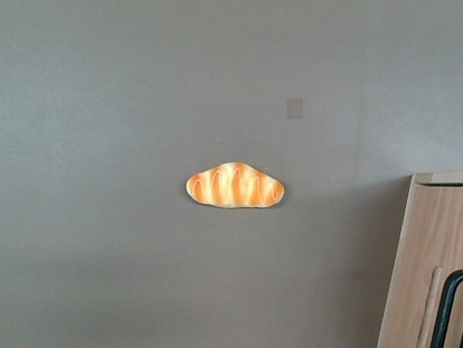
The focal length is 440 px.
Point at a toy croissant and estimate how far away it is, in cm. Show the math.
Pixel: (235, 187)
Opposite edges: (186, 185), (283, 185)
Size in pixels = 283 - 186 = 97 px
True size ≈ 13.5 cm
Depth = focal length × true size / size in pixels = 440 × 13.5 / 97 = 61.2 cm
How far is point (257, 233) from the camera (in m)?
0.633
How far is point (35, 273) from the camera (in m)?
0.635
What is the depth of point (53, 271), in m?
0.635
